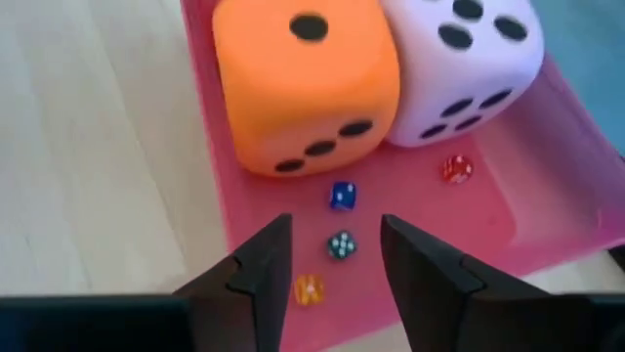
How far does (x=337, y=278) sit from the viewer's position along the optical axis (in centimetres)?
17.9

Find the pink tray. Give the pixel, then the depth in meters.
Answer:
(547, 186), 0.214 meters

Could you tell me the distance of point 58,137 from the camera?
0.616 ft

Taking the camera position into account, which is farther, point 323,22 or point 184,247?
point 184,247

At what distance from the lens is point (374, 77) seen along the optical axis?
5.34 inches

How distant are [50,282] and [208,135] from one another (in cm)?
11.1

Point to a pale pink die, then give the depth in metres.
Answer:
(464, 49), 0.146 metres

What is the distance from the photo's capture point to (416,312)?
8.0 centimetres

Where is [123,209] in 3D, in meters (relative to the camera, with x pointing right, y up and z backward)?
(-0.105, -0.019, -0.177)

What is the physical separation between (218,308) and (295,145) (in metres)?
0.115

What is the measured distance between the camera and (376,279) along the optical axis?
0.181m

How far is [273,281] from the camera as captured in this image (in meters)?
0.074

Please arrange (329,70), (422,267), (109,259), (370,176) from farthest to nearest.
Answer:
(370,176) → (109,259) → (329,70) → (422,267)

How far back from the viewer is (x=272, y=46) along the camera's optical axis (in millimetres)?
130

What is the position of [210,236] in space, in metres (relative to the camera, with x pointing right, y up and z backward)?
(-0.056, -0.034, -0.178)

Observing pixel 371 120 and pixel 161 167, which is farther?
pixel 161 167

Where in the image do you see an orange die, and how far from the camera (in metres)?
(305, 80), 0.126 metres

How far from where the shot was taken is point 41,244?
0.165 metres

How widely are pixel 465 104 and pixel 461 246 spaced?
0.286 ft

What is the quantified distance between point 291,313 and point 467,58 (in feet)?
0.506
